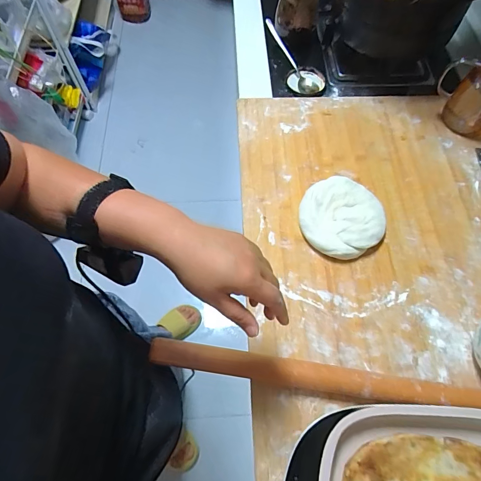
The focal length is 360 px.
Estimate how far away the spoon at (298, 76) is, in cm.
78.7
